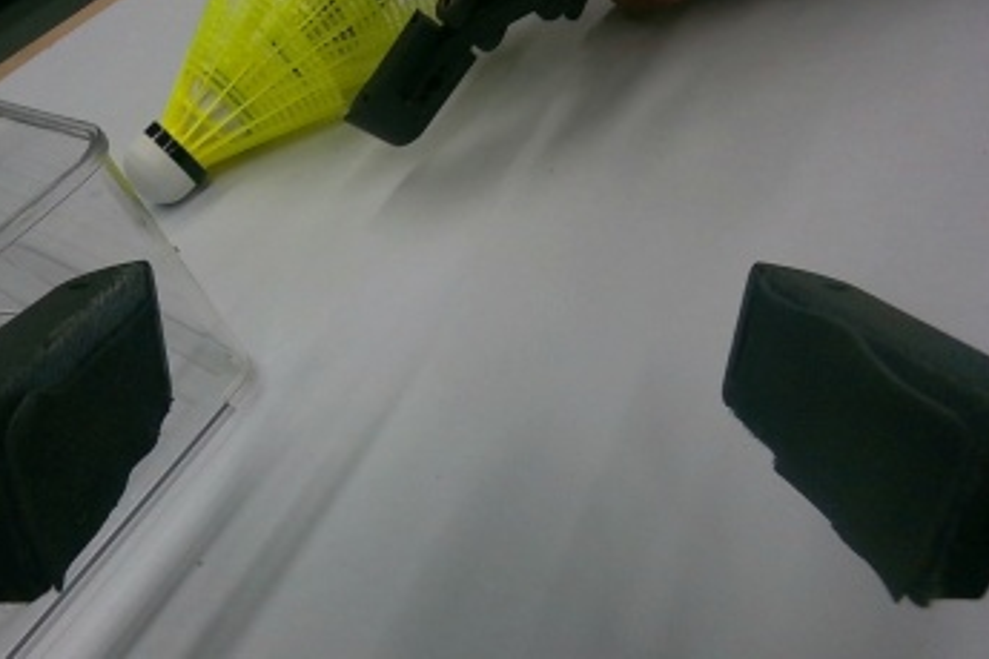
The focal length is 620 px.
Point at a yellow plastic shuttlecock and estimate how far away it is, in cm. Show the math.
Location: (296, 35)
Edge pixels: (204, 13), (331, 119)
Apparent size = sqrt((331 - 204)^2 + (119 - 13)^2) = 165 px
Actual size: about 6.3 cm
Depth = focal length * actual size / apparent size = 620 * 6.3 / 165 = 23.7 cm
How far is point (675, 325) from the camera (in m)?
0.15
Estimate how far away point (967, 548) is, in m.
0.06
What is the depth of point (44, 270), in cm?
11.3
